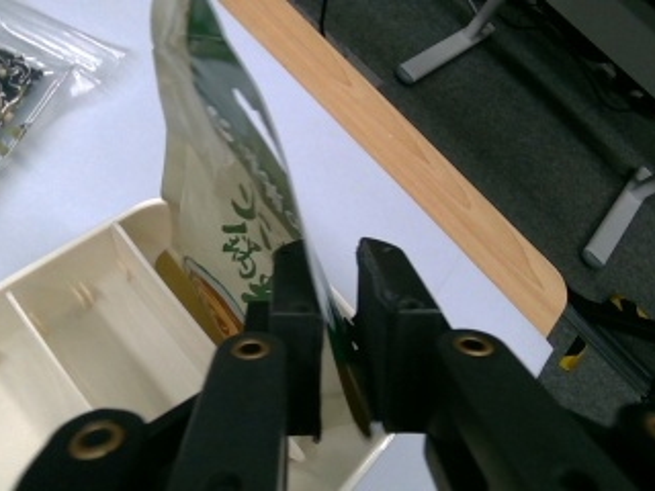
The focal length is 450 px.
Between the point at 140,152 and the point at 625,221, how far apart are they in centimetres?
156.5

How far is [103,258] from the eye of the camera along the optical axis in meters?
0.208

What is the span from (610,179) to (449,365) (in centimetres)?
177.4

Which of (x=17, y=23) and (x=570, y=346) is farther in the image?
(x=570, y=346)

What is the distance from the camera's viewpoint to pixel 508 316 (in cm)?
32.2

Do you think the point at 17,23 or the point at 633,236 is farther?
the point at 633,236

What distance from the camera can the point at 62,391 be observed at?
201mm

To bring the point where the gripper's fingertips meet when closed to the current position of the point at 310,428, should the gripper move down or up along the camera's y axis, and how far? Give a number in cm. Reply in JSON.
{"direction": "down", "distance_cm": 2.5}

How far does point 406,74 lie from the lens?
4.474 ft

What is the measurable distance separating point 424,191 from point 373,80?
1.096m

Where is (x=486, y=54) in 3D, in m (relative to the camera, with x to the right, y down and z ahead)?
(0.551, -0.669, 1.587)

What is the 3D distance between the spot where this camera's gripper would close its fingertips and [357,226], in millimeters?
194

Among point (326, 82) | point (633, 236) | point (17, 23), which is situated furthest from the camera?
point (633, 236)

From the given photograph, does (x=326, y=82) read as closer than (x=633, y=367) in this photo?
Yes

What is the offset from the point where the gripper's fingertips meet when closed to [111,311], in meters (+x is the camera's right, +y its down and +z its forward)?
(-0.113, 0.028, 0.109)

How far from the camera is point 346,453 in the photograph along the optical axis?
160 mm

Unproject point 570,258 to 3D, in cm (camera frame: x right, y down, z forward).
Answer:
(70.3, 3.9, 133.9)

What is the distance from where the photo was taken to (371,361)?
86mm

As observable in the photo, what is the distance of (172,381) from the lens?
0.220 meters

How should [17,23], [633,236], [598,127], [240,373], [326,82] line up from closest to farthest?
[240,373]
[17,23]
[326,82]
[633,236]
[598,127]

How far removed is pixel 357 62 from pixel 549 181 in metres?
0.707

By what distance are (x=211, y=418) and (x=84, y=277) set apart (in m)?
0.185

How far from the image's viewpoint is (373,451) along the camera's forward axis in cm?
15.7

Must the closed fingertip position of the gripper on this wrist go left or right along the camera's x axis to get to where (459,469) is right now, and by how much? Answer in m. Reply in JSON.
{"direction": "right", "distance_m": 0.017}

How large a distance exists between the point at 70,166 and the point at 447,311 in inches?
9.96

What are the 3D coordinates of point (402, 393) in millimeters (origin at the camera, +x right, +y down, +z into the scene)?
(13, 26, 78)

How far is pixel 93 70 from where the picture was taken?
267mm
